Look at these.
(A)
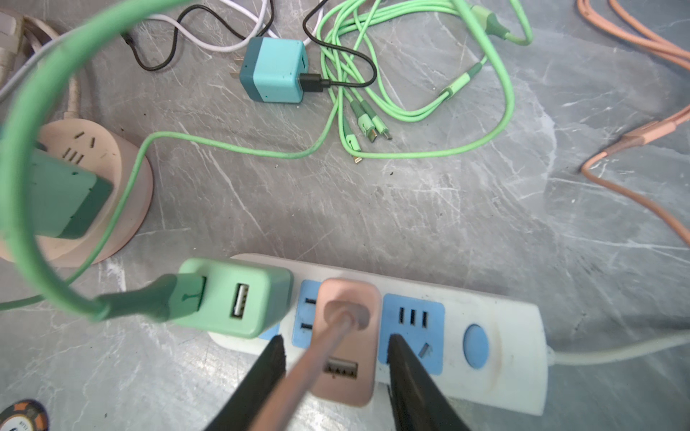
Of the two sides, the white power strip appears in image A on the right.
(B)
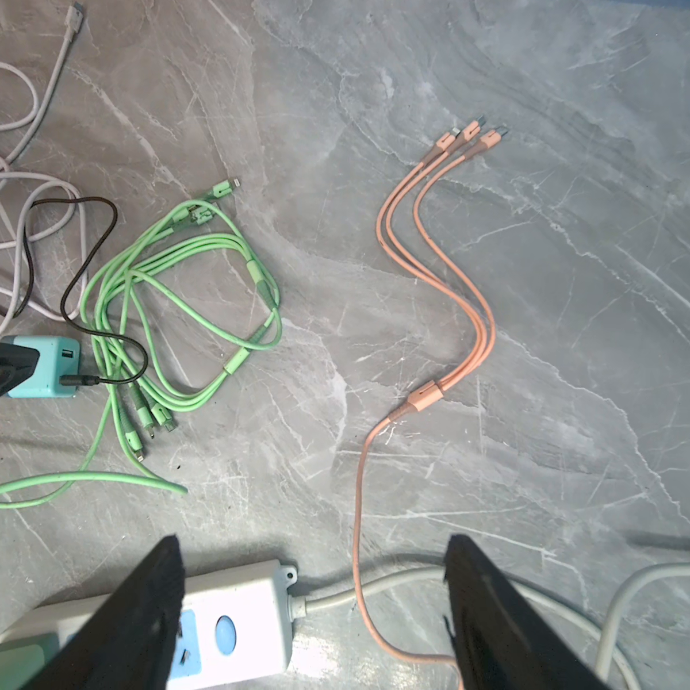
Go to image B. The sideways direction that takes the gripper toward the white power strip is left.
